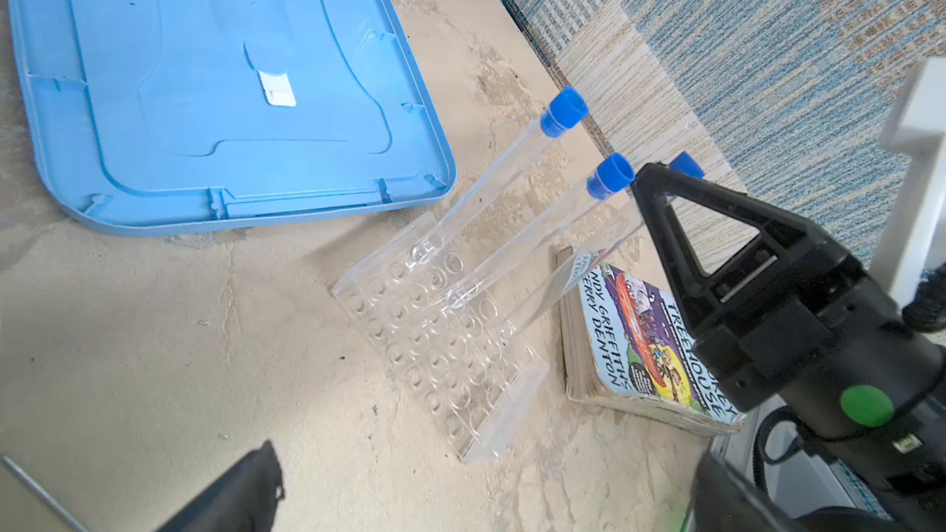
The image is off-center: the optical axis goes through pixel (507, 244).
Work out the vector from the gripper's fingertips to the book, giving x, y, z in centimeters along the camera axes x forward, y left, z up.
(26.1, -12.5, -5.3)
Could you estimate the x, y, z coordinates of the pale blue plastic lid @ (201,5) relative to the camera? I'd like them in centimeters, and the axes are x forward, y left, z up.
(29.0, 19.4, 14.7)
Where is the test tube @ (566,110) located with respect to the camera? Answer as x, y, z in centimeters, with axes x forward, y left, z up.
(20.4, -3.9, 5.6)
